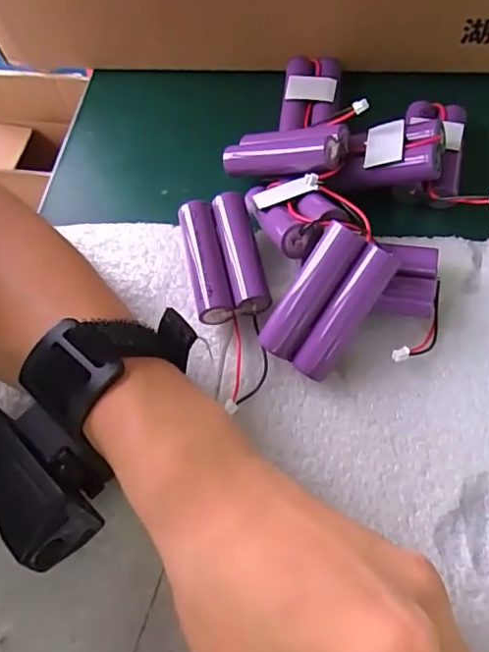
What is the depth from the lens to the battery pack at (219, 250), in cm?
28.2
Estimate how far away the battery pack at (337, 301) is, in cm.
25.3
